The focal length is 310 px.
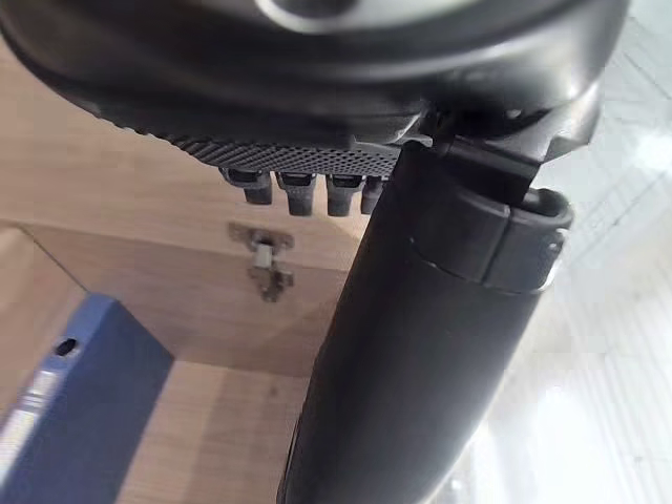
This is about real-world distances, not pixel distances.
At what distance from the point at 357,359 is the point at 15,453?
0.493 meters

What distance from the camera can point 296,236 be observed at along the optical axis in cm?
31.7

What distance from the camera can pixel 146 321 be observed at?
0.505 meters

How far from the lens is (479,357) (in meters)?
0.056

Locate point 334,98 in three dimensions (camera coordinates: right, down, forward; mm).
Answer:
(-2, -24, 44)

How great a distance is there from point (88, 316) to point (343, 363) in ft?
1.674

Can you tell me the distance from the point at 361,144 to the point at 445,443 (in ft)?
0.212

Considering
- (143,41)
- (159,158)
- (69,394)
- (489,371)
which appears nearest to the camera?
(143,41)

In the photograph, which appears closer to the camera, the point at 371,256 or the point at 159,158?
the point at 371,256

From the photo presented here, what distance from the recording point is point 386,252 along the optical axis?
5.7 centimetres

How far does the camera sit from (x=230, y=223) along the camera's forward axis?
0.314 metres

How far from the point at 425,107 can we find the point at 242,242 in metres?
0.307

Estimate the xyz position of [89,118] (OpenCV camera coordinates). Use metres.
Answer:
(-0.215, -0.125, 0.259)

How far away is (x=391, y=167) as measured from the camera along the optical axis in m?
0.095

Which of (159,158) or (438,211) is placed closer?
(438,211)

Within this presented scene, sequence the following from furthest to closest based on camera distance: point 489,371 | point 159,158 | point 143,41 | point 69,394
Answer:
1. point 69,394
2. point 159,158
3. point 489,371
4. point 143,41

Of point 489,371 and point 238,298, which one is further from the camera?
point 238,298

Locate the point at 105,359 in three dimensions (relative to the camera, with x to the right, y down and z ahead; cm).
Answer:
(-34.7, 12.9, 44.9)

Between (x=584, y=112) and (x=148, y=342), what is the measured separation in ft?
2.096

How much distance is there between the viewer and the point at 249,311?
43.9 centimetres

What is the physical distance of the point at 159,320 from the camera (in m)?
0.499

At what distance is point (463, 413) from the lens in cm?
6.1

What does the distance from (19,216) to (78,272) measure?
97 mm
